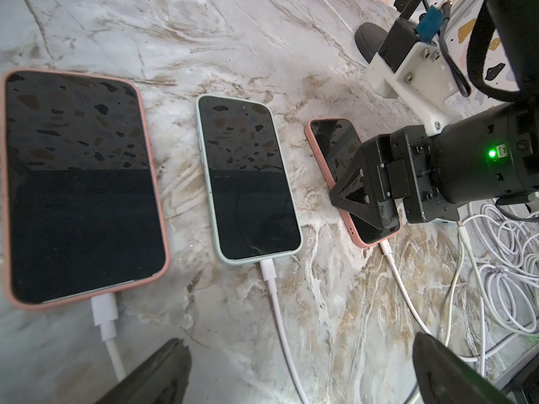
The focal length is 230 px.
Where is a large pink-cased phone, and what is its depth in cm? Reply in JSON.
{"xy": [81, 183], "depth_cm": 14.4}
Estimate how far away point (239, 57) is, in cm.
26.4
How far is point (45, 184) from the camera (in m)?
0.136
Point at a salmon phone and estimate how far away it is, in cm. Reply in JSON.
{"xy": [335, 143], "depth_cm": 26.7}
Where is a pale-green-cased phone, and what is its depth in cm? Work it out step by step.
Pixel: (247, 175)
Opposite edges: (236, 98), (260, 258)
Apparent span = sqrt((260 - 236)**2 + (258 - 98)**2) = 162 px
True span ~ 14.6 cm
Depth = focal length * true span / apparent span = 230 * 14.6 / 162 = 20.7 cm
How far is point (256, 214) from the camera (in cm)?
19.2
